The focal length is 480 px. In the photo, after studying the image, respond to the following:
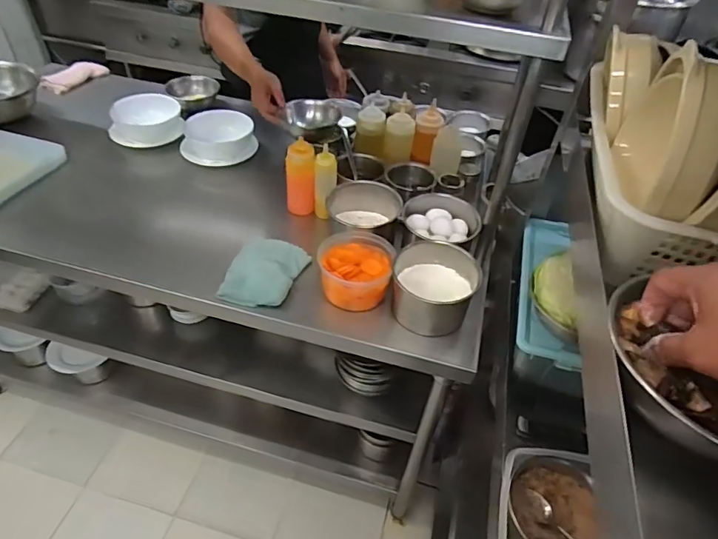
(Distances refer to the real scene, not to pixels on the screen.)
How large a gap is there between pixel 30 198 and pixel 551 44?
1116mm

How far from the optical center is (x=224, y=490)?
147.4 cm

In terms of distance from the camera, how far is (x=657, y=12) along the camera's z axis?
1.678 metres

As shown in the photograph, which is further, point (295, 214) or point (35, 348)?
point (35, 348)

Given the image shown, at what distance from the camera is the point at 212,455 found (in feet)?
4.909

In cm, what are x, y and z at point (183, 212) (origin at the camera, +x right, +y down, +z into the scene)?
(-48.0, -15.5, 131.2)

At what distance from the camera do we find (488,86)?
2171 millimetres

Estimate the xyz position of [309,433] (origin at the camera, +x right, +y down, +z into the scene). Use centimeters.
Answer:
(-17.3, 56.8, 166.0)

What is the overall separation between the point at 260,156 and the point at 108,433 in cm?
108.3

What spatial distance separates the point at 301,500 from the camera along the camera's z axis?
1422 mm

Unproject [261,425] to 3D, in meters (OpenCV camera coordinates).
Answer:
(-0.332, 0.532, 1.636)

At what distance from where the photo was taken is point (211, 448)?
1500 millimetres

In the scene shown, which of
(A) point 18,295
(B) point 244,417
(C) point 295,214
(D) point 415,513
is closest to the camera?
(C) point 295,214

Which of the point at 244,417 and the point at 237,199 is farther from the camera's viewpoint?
the point at 244,417

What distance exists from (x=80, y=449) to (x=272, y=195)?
3.559 feet

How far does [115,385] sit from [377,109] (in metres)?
1.192

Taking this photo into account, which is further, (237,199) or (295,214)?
(237,199)

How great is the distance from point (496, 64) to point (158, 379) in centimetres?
186.3

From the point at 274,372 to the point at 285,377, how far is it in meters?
0.037

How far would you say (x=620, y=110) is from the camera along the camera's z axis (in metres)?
0.535

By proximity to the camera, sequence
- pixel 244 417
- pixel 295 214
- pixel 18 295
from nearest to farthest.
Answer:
1. pixel 295 214
2. pixel 18 295
3. pixel 244 417

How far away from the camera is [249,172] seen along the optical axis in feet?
4.352

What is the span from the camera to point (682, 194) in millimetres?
405
